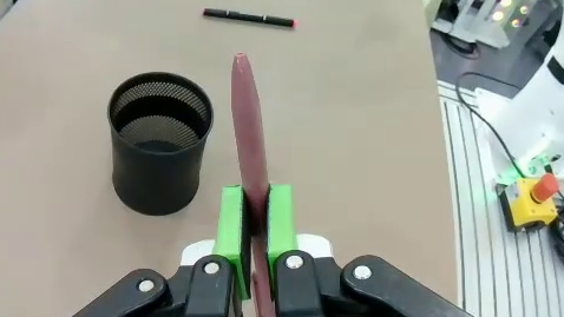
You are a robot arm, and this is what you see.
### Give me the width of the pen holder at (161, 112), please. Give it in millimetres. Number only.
70

